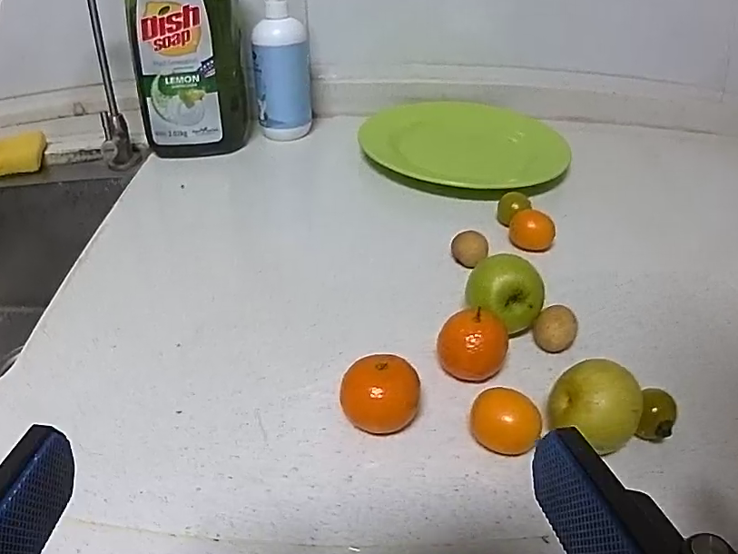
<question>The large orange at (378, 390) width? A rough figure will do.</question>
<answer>4 cm.</answer>
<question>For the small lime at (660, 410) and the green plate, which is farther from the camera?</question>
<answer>The green plate.</answer>
